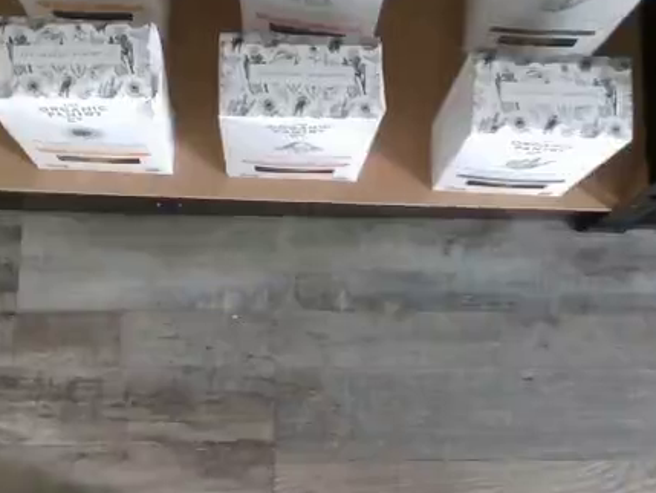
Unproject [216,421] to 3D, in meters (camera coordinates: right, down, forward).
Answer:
(-0.105, 0.165, 0.865)

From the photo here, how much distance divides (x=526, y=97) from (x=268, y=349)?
355 mm

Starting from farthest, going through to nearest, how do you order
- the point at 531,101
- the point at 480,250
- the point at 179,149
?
the point at 480,250
the point at 179,149
the point at 531,101

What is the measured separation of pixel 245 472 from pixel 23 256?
0.969 ft

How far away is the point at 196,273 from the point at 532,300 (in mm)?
332

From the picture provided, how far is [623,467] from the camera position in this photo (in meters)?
0.89

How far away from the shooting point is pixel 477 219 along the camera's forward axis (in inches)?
36.41

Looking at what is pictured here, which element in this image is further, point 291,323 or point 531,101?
point 291,323

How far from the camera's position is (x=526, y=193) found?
2.772 ft

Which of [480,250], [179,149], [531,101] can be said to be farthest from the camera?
[480,250]

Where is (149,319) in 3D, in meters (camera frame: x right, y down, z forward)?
(-0.172, 0.070, 0.881)

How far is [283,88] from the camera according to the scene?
0.67 m

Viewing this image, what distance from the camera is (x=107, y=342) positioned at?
87.4 centimetres

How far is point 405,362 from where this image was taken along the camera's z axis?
88.9cm

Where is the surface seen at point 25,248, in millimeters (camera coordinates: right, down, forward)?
(-291, 2, 887)

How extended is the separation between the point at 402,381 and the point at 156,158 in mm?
314

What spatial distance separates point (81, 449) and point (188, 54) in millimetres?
380

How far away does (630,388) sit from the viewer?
90.2cm

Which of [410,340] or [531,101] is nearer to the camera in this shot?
[531,101]

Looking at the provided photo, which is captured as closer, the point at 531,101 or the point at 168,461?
the point at 531,101

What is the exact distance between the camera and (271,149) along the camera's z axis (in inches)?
29.42

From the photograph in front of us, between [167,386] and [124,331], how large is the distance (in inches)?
2.64

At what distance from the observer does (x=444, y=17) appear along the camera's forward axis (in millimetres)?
892
